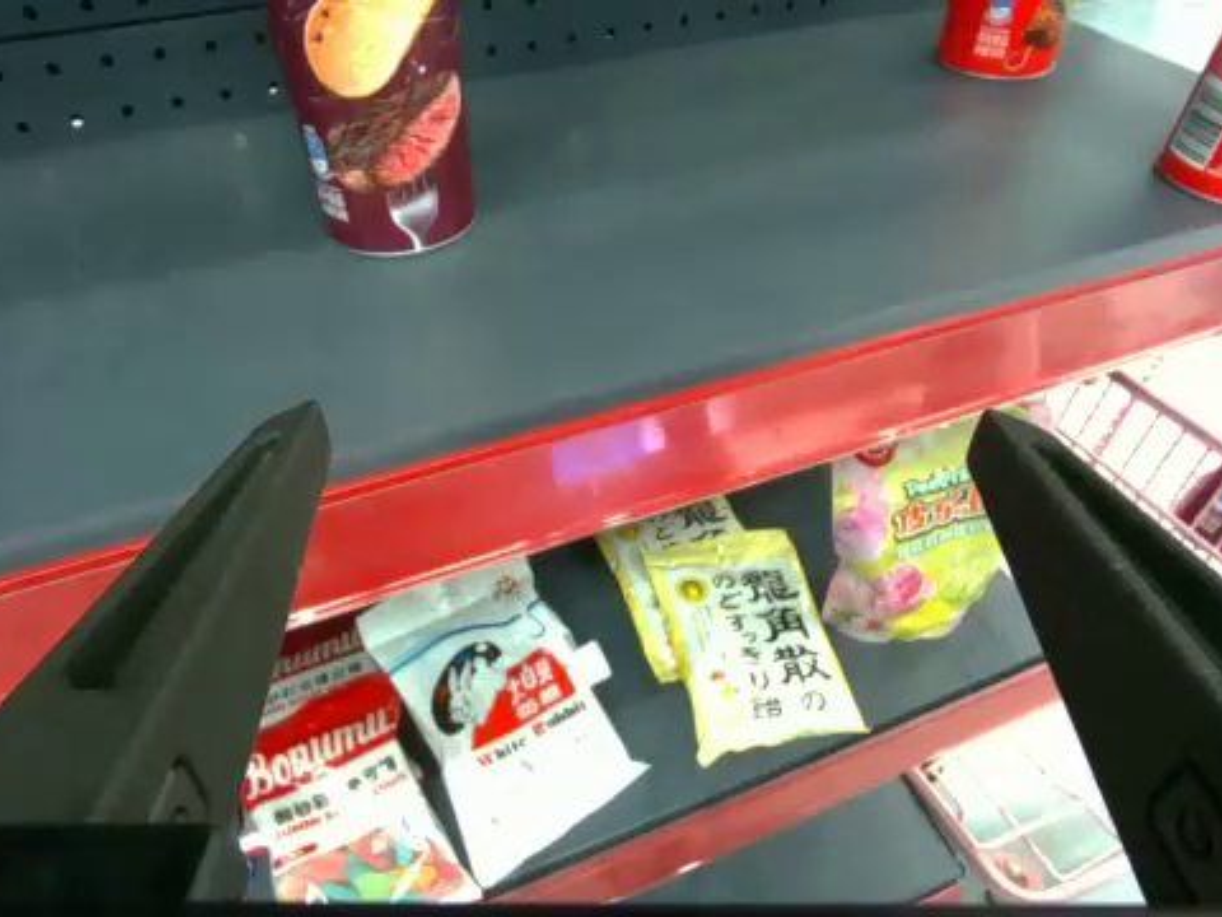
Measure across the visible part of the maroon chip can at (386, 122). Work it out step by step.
Real size ≈ 6.5 cm
Edge pixels: (300, 130), (468, 116)
Size in the image = √((468 - 300)² + (130 - 116)²) = 169 px
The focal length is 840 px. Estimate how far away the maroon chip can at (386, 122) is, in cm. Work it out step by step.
Depth = focal length × real size / size in the image = 840 × 6.5 / 169 = 32.3 cm
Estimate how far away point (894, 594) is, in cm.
65.1
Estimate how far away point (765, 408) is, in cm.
29.4
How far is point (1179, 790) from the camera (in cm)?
8.4
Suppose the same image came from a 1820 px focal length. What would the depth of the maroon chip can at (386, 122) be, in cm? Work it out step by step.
Depth = focal length × real size / size in the image = 1820 × 6.5 / 169 = 70.0 cm
